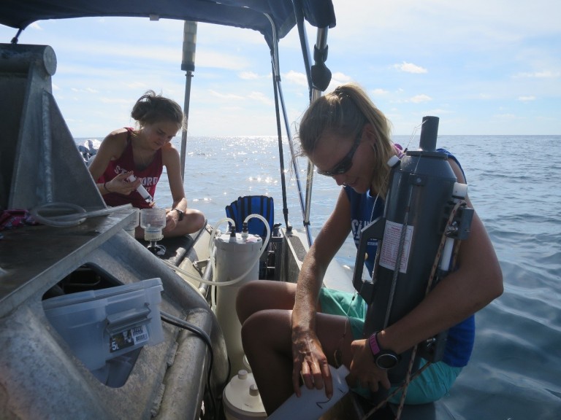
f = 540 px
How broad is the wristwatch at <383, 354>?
Roughly 0.05m
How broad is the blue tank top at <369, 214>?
Roughly 0.38m
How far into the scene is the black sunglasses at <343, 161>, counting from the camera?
Roughly 1.47m
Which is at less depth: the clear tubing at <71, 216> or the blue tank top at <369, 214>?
The clear tubing
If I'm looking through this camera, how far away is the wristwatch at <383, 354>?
Roughly 1.30m
